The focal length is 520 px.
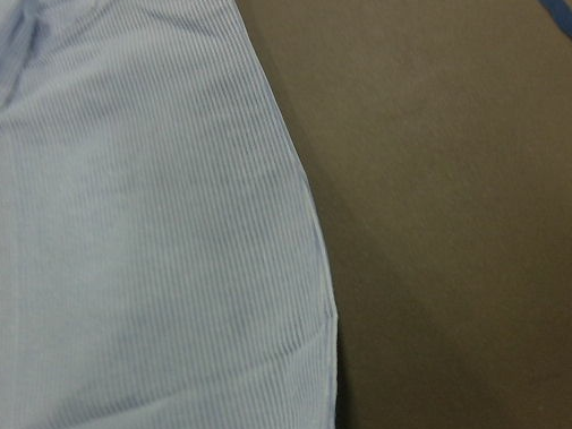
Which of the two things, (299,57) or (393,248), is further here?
(299,57)

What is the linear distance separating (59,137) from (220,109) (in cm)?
9.6

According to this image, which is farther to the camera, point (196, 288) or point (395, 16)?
point (395, 16)

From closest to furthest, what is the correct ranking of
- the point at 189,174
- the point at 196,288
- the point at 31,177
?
the point at 196,288
the point at 189,174
the point at 31,177

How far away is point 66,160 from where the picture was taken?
28.9cm

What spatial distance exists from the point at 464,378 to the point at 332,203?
0.092 m

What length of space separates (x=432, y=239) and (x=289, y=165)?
0.076m

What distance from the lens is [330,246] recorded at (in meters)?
0.229

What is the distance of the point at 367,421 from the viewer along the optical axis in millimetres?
193

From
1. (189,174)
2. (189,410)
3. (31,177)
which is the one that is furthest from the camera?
(31,177)

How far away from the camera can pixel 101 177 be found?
277 mm

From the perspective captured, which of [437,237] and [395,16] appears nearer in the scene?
[437,237]

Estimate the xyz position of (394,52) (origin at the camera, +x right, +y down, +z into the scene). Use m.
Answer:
(0.055, -0.082, 0.267)

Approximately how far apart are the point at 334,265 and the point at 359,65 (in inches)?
4.29

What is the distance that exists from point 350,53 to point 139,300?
0.162 m

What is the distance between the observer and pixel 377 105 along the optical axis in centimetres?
25.6

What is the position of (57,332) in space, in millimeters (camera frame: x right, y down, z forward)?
(-107, 55, 242)

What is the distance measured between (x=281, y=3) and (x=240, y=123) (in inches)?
3.30

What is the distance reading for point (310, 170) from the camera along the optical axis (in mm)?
248

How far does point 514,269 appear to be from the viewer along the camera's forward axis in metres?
0.205

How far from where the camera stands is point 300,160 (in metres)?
0.252

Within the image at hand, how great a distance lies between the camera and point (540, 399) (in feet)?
0.601

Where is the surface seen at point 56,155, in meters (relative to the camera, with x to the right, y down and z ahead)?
(-0.128, -0.033, 0.293)
